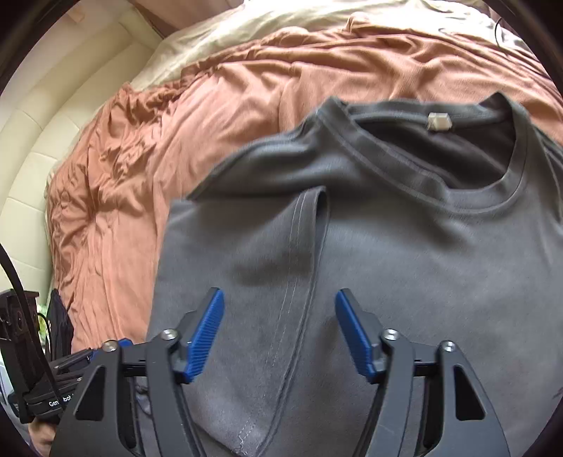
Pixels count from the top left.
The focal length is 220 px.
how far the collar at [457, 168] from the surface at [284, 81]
Approximately 22.5 cm.
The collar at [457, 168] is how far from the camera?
Approximately 12.2 cm.
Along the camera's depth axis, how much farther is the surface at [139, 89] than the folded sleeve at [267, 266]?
Approximately 37.0 cm.
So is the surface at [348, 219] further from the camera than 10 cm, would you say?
Yes.
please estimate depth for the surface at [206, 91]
Approximately 35.4 cm.
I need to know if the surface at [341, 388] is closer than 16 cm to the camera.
Yes.
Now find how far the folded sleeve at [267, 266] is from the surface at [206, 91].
Approximately 38.9 cm.
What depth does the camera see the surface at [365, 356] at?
Approximately 7.0 cm.
